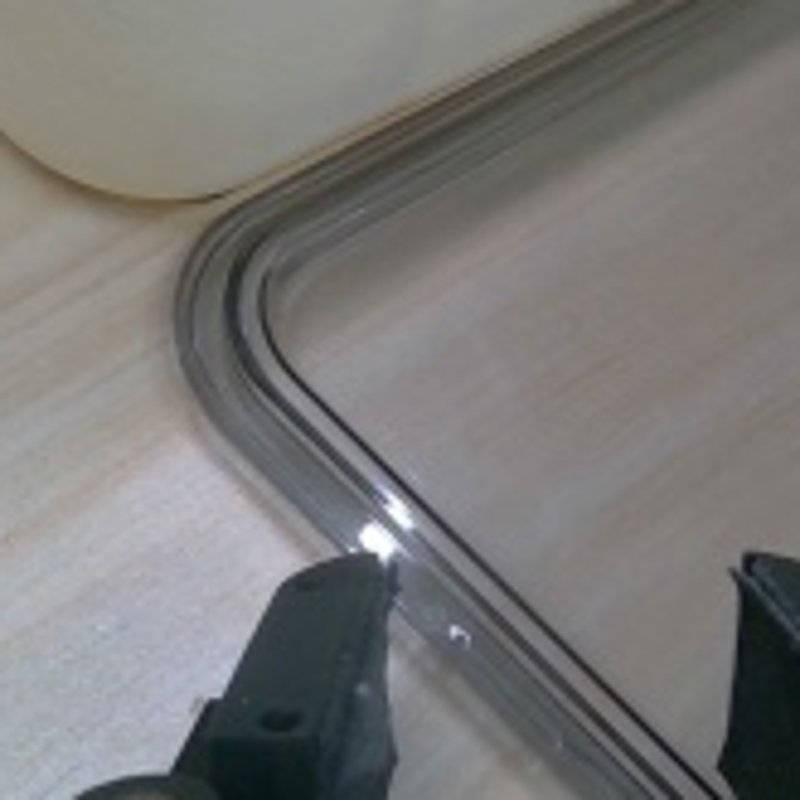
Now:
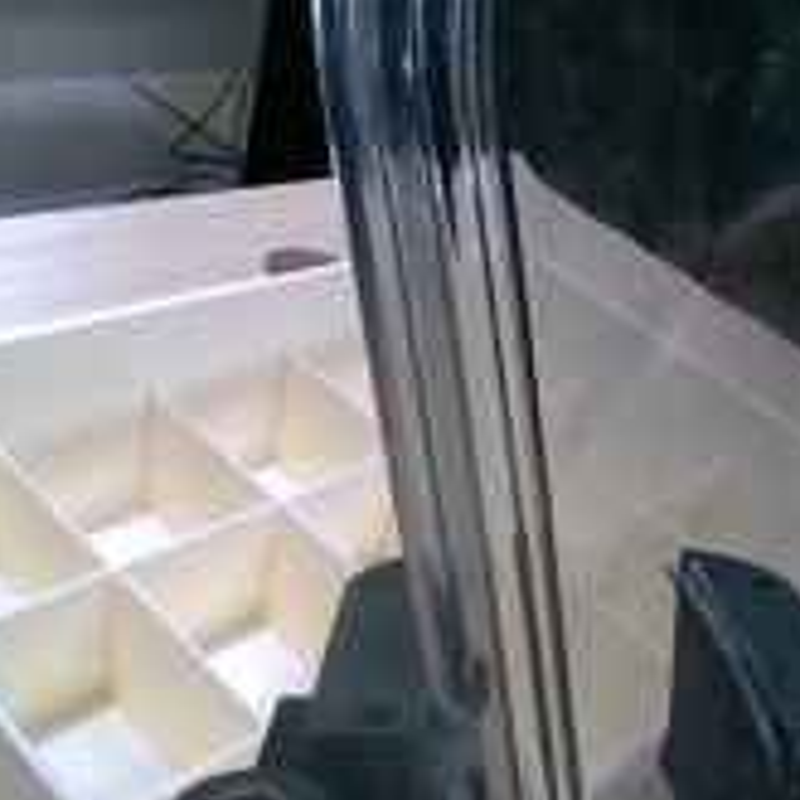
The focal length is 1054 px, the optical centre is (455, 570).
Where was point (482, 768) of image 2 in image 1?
moved
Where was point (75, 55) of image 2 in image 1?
out of view
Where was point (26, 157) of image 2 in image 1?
out of view
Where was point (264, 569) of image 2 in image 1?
out of view
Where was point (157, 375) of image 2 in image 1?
out of view
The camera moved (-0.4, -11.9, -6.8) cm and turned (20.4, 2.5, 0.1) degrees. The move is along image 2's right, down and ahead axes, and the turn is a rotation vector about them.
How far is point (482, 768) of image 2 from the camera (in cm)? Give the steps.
Match in image 1: it moved, so can't triangulate
Estimated depth: about 8.2 cm
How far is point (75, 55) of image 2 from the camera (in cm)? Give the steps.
Match in image 1: out of view, so can't triangulate
Estimated depth: about 152.1 cm
